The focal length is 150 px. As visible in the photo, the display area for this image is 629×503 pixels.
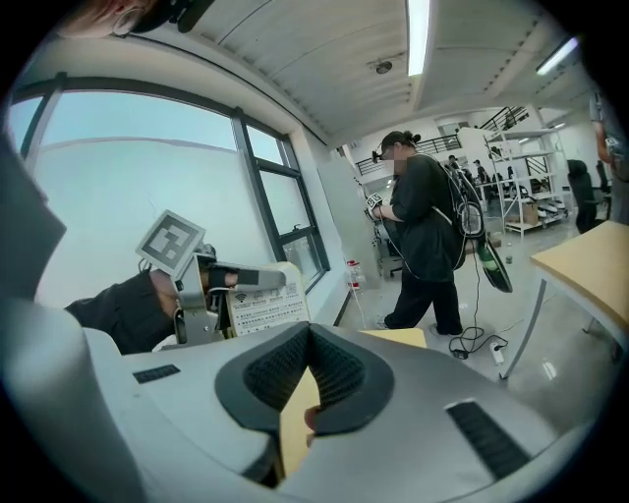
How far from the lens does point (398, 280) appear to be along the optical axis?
1.881 meters

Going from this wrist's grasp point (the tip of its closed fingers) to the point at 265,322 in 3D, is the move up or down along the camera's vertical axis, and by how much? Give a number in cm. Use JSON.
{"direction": "down", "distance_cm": 5.1}

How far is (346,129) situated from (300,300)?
137.28 inches

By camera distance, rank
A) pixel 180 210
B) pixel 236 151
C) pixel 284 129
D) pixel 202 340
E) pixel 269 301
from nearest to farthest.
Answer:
pixel 202 340
pixel 269 301
pixel 180 210
pixel 236 151
pixel 284 129

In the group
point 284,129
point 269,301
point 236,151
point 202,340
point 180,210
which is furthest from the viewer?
point 284,129

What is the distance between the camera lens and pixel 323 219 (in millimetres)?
2017

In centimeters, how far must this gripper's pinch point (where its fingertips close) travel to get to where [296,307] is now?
12.9

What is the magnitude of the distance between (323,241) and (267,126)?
1780 mm

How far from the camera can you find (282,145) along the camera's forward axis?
1.942 metres

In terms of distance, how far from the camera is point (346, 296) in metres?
1.827

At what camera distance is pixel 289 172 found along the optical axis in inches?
69.89

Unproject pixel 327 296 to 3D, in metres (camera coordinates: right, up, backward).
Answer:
(0.165, -0.440, -1.431)

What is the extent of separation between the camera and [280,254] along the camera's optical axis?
1.355m

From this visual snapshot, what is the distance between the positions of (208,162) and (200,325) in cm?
131.5

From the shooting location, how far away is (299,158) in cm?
193.4

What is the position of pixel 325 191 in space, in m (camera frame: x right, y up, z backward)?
(0.200, 0.823, -1.924)

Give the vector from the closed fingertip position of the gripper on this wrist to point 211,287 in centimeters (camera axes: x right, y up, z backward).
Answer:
(-10.8, 1.2, -4.6)

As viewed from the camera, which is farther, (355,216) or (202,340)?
(355,216)

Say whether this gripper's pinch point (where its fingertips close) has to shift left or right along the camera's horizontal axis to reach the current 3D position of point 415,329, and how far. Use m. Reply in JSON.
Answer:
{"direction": "right", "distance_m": 0.305}

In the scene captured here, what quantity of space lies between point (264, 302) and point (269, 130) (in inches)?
90.40

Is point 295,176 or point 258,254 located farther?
point 295,176

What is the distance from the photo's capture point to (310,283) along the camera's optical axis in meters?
1.796

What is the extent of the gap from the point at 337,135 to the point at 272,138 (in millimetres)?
1559

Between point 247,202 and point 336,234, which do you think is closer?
point 247,202

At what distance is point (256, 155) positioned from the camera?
1457 millimetres

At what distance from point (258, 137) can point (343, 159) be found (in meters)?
1.121

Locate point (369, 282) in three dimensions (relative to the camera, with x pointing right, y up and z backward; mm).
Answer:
(794, -420, -1937)
